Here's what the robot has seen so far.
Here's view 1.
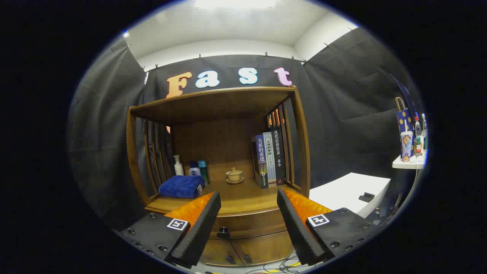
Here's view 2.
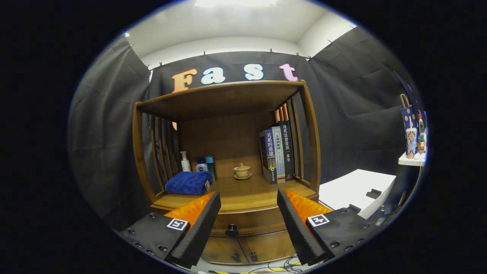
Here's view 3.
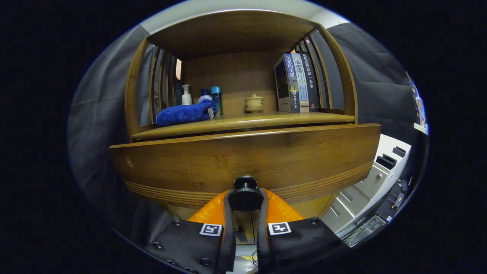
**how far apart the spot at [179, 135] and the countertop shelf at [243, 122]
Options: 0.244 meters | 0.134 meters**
0.134 meters

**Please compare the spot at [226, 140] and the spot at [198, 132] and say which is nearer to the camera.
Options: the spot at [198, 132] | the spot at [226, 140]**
the spot at [226, 140]

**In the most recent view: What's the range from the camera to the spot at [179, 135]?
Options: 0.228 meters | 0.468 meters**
0.228 meters

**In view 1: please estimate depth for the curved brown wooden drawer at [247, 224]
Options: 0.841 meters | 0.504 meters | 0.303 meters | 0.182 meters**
0.303 meters

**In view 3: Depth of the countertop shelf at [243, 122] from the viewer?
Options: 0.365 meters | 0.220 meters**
0.220 meters

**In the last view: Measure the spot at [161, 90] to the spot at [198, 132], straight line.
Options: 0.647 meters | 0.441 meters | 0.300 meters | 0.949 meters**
0.300 meters

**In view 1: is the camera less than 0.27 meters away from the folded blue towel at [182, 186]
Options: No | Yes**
No

